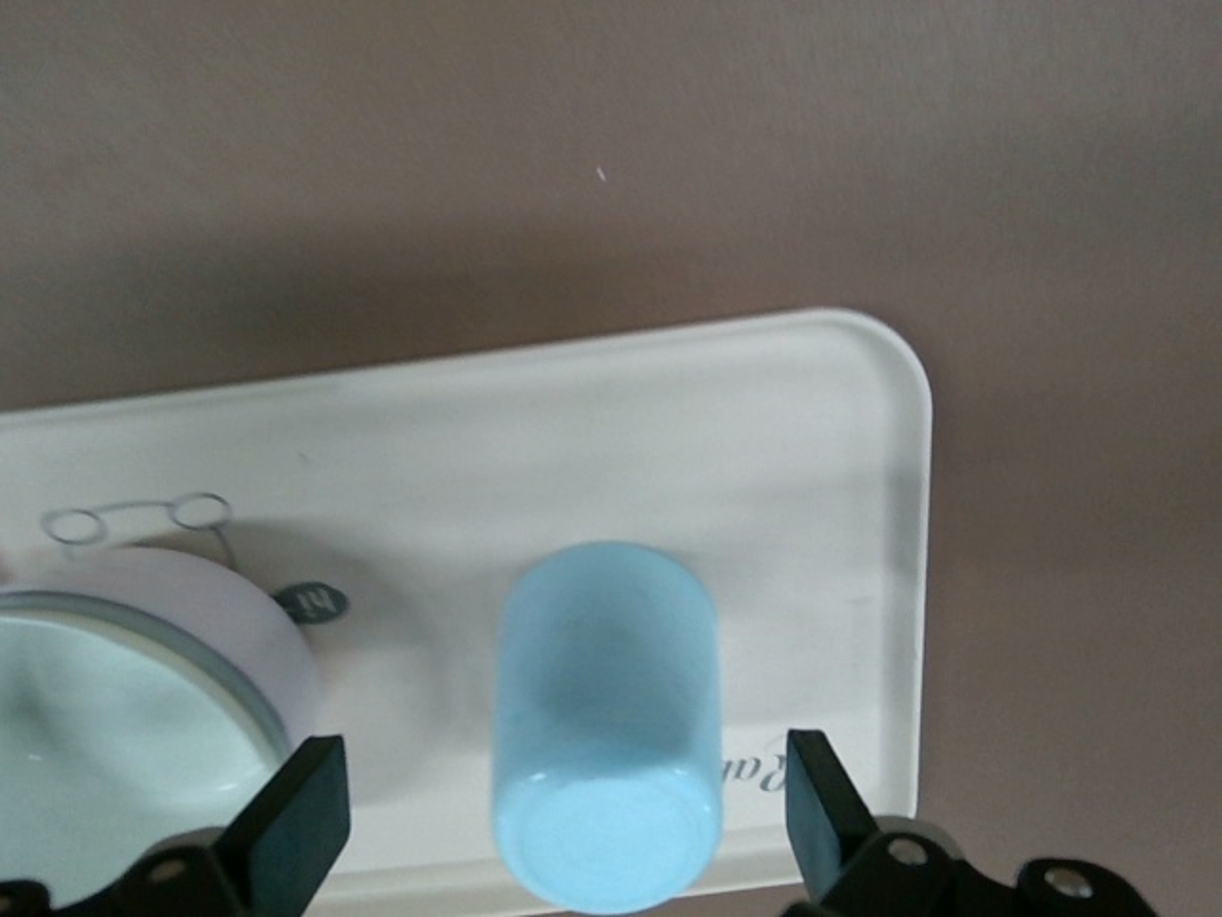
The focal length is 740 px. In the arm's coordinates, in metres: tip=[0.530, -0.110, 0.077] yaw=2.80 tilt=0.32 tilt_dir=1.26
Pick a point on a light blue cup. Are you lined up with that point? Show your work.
Light blue cup: pixel (608, 698)
Where the gripper would land: (573, 694)
Error right in the picture ~ 0.008 m
Error up in the picture ~ -0.002 m
Picture right, in the arm's axes = (cos(yaw), sin(yaw)) = (cos(2.80), sin(2.80)) = (-0.942, 0.335)
Picture up, in the arm's axes = (-sin(yaw), cos(yaw)) = (-0.335, -0.942)
Move = error right * picture right + error up * picture up = 0.008 * (-0.942, 0.335) + (-0.002) * (-0.335, -0.942) = (-0.007, 0.005) m
Goal = tip + move = (0.530, -0.110) + (-0.007, 0.005) = (0.523, -0.105) m
Distance to move = sqrt((-0.007)**2 + 0.005**2) = 0.009 m
Lined up (within 0.02 m)? 0.009 < 0.02, so yes
